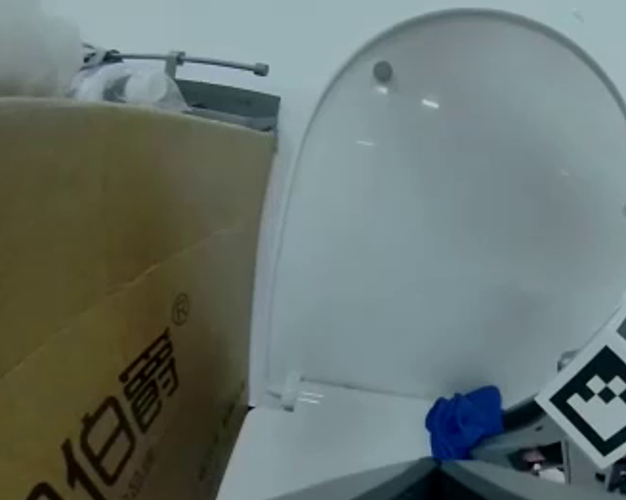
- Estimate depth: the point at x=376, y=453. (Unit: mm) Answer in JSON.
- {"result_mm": 223}
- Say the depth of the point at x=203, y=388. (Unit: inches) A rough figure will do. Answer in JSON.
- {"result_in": 15}
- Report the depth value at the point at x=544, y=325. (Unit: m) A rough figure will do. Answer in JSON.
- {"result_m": 0.23}
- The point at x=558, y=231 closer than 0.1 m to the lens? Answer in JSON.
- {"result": false}
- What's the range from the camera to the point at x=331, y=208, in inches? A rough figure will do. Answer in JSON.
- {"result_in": 10}
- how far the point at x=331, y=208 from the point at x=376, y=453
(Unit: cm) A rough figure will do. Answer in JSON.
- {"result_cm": 23}
